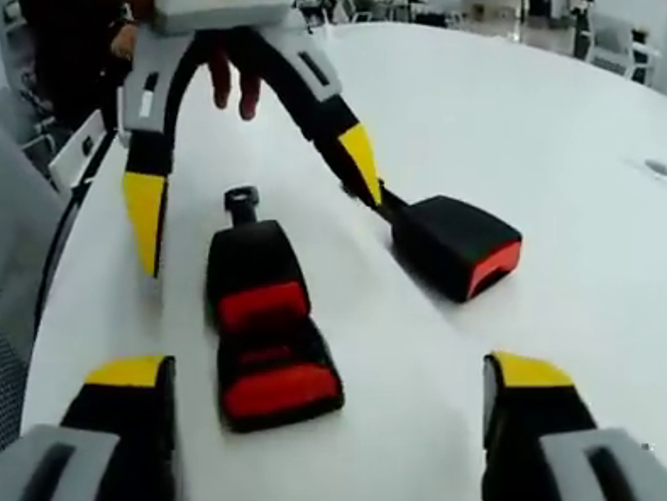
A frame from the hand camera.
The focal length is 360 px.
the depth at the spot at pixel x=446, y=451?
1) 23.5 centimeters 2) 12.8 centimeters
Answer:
2
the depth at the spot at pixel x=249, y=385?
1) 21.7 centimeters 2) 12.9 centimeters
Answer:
2
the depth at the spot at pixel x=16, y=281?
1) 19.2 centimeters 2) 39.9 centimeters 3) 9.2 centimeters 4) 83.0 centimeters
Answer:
1
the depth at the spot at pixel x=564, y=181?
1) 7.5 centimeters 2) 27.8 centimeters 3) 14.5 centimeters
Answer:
2
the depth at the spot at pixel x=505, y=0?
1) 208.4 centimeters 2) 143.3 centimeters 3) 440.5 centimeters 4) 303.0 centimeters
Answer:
3
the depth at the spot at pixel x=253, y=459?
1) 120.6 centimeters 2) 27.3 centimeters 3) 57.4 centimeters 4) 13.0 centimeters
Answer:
4
